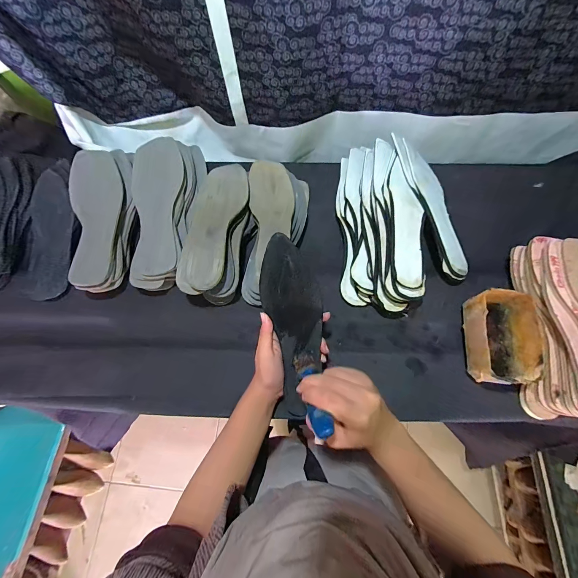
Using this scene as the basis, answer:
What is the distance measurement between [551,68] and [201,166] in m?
0.712

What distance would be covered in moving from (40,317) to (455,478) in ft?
4.997

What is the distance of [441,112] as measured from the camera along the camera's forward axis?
634 millimetres

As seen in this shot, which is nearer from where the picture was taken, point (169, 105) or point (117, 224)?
point (117, 224)

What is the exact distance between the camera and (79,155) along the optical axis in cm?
50.8

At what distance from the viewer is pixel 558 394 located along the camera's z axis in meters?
0.380

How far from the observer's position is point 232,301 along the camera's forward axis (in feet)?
1.544

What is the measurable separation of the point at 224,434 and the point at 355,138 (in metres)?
0.753

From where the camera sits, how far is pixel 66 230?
511 mm

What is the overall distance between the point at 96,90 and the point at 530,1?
0.810m

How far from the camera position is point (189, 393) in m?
0.479

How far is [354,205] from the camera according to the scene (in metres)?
0.488

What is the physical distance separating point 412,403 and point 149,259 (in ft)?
1.501

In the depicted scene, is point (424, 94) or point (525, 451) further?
point (525, 451)

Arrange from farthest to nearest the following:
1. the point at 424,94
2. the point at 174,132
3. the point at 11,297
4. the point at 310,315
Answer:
the point at 174,132
the point at 424,94
the point at 11,297
the point at 310,315

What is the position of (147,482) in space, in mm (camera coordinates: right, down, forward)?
(-597, 812, 1194)

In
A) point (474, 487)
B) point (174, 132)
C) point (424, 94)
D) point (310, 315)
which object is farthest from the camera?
point (474, 487)

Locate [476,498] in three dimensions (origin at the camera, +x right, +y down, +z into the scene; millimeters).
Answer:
(743, 829, 1124)

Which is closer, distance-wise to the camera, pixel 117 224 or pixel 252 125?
pixel 117 224

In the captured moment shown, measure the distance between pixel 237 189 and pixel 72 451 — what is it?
3.447 ft

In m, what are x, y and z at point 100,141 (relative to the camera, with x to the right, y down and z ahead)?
(-0.421, -0.328, 0.633)

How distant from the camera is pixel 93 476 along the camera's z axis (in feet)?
3.172

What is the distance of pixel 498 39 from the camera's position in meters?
0.514
